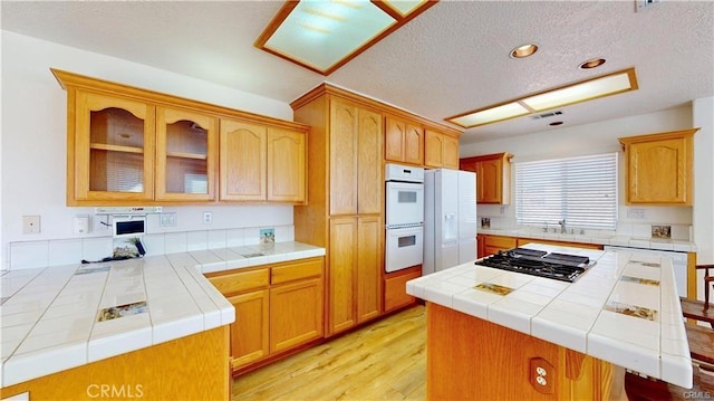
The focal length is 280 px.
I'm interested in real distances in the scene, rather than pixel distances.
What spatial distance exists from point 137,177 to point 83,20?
94cm

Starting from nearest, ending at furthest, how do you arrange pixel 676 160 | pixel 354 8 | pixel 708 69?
pixel 354 8 < pixel 708 69 < pixel 676 160

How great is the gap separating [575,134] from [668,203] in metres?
1.31

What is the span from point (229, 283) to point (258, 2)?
173 centimetres

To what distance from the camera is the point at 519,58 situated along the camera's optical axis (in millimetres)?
2039

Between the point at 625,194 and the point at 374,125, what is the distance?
3.19 metres

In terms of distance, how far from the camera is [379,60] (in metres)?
2.07

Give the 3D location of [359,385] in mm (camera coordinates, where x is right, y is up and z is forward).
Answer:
(20, -1296, 1955)

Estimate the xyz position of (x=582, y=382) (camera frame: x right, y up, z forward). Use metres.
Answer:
(0.88, -0.71, 1.09)

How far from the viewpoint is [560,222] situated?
3867 mm

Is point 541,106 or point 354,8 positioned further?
point 541,106

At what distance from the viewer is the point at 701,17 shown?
5.20ft

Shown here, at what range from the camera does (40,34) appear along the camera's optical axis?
178cm

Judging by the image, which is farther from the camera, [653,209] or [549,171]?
[549,171]

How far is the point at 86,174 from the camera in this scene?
1695 mm

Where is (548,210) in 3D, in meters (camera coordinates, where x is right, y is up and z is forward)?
(2.79, -0.15, 4.07)

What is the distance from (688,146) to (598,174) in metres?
0.86

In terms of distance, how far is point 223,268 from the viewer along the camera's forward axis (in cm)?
194

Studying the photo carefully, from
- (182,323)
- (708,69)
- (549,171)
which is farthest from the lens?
(549,171)

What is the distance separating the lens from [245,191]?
7.56 feet

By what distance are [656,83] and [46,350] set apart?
414 centimetres

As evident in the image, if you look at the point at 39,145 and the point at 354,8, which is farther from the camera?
the point at 39,145

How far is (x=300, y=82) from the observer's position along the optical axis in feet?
7.97
